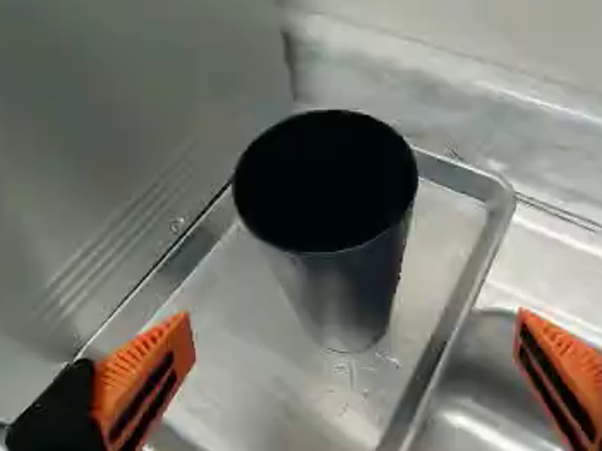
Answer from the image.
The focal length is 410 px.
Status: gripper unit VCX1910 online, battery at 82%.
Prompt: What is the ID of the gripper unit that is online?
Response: VCX1910

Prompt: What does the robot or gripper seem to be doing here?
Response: The open gripper seems to be either reaching for the dark cup or has just set it down.

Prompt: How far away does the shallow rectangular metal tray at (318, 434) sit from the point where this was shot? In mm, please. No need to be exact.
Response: 281 mm.

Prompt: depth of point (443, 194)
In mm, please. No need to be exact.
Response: 380 mm.

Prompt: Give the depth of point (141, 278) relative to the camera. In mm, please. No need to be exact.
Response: 345 mm.

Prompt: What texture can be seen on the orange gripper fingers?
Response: The orange fingers have rows of fine raised ridges.

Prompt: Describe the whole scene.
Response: A dark, tapered cup stands upright on a shallow metal tray, with metal surfaces around it. Two orange gripper fingers with black parts reach in from the lower left and lower right.

